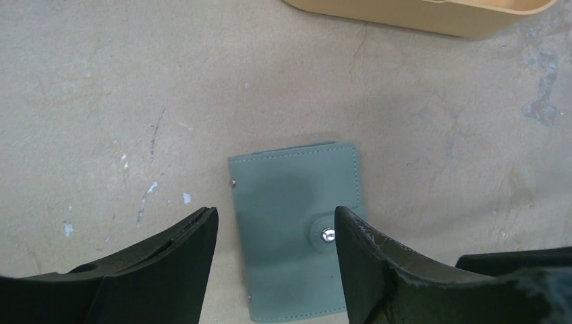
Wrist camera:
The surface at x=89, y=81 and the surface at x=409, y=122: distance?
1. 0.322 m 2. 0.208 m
2.

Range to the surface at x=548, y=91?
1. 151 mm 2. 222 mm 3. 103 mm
2.

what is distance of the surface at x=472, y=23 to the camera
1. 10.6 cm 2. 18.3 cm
2.

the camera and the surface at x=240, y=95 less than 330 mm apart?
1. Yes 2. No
1.

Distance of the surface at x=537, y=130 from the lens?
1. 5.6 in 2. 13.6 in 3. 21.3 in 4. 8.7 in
4.

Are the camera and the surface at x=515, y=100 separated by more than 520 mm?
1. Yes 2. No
2.

